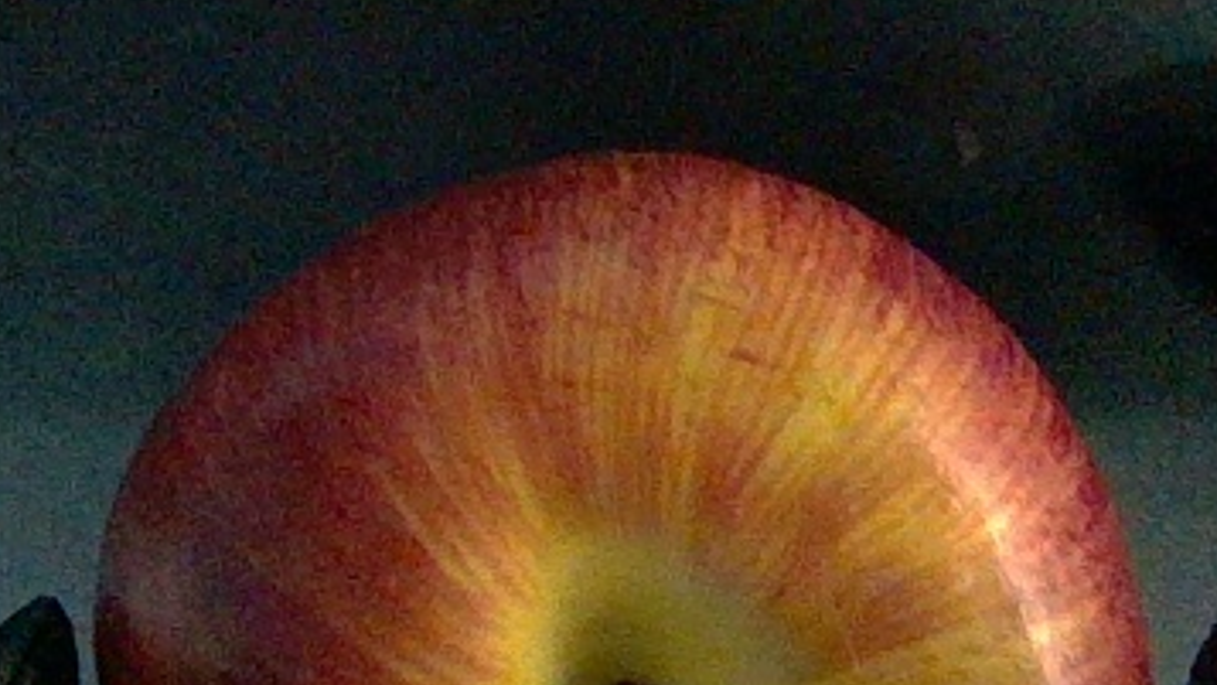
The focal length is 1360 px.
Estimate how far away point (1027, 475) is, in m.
0.08
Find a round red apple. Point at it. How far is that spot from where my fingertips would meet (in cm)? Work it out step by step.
Where the fingertips would meet: pixel (629, 659), depth ~ 10.0 cm
Round red apple: pixel (622, 546), depth ~ 8.2 cm
Forward = object depth - fingertip depth = 8.2 - 10.0 = -1.8 cm
Right of the fingertips ~ -0.2 cm
Down from the fingertips ~ -1.1 cm
Straight-line distance = sqrt(forward**2 + right**2 + down**2) = sqrt((-1.8)**2 + (-0.2)**2 + (-1.1)**2) = 2.1 cm
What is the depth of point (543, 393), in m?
0.08
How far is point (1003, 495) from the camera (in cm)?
8.2
